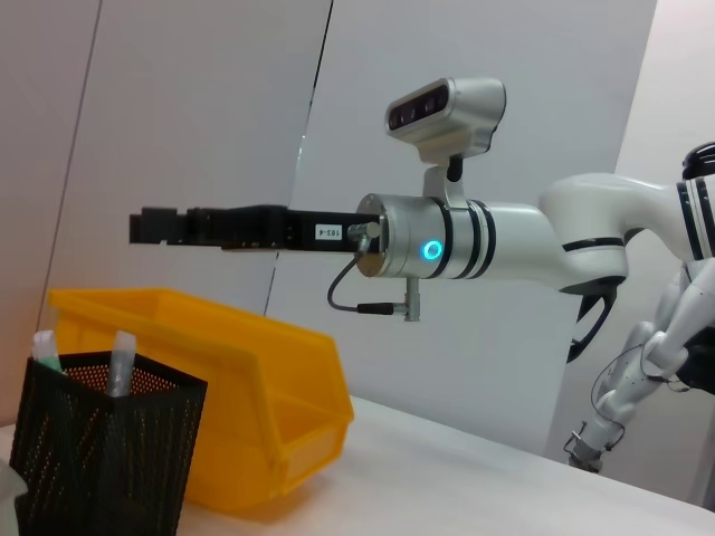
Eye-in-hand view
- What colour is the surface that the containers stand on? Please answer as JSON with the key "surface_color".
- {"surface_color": "white"}
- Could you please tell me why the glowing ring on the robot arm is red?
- It isn't red; it glows blue.
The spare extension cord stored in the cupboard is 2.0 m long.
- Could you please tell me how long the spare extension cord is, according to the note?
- 2.0 m
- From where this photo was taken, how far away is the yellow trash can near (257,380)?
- I'd say 46.1 cm.
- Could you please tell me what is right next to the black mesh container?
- A yellow plastic bin
